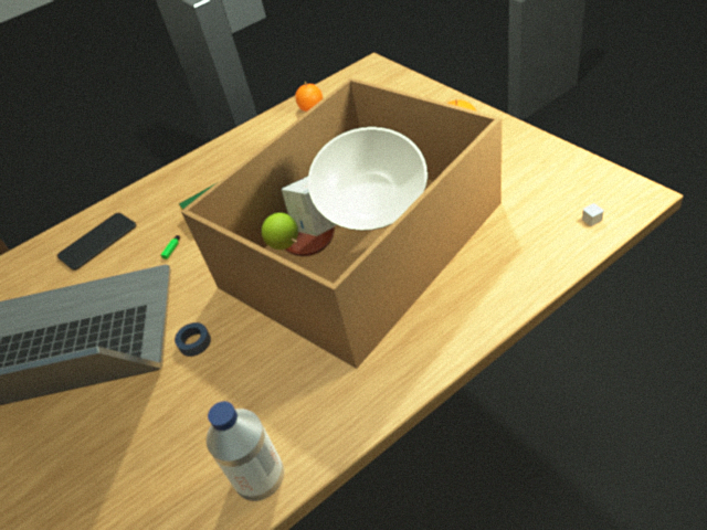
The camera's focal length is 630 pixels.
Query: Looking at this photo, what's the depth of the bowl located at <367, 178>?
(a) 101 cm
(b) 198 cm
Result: (a) 101 cm
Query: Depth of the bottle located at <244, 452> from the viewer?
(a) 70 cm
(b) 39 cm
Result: (a) 70 cm
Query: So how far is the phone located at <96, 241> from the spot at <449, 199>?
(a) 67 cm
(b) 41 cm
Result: (a) 67 cm
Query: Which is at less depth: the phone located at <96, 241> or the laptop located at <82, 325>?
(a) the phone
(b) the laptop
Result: (b) the laptop
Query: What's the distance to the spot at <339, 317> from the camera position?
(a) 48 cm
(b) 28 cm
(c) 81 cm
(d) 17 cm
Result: (c) 81 cm
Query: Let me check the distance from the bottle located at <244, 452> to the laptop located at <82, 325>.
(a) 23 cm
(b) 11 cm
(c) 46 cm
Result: (c) 46 cm
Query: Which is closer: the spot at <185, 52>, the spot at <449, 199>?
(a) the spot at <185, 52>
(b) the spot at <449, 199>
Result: (b) the spot at <449, 199>
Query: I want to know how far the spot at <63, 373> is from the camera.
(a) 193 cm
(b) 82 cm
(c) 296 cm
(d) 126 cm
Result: (b) 82 cm
